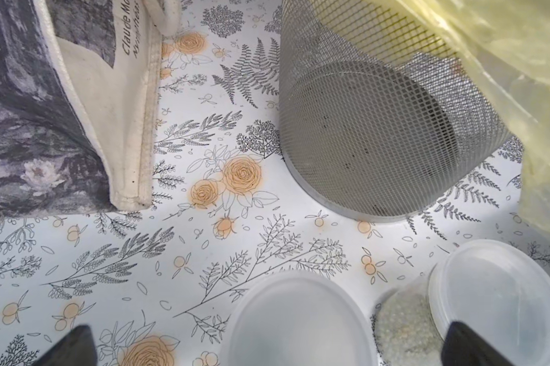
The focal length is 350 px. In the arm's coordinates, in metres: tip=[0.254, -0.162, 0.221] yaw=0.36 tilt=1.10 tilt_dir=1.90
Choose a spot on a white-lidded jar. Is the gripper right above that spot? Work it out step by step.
White-lidded jar: pixel (300, 359)
Where the gripper would land: (259, 353)
Offset right in the picture ≈ 0.014 m
Offset up in the picture ≈ -0.002 m
Picture right, in the arm's axes = (cos(yaw), sin(yaw)) = (cos(0.36), sin(0.36)) = (0.936, 0.352)
Picture up, in the arm's axes = (-sin(yaw), cos(yaw)) = (-0.352, 0.936)
Move = offset right × picture right + offset up × picture up = 0.014 × (0.936, 0.352) + (-0.002) × (-0.352, 0.936) = (0.014, 0.003) m
Goal = tip + move = (0.254, -0.162) + (0.014, 0.003) = (0.268, -0.159) m
Length of the move = √(0.014² + 0.003²) = 0.014 m
Lined up (within 0.02 m)? 0.014 < 0.02, so yes
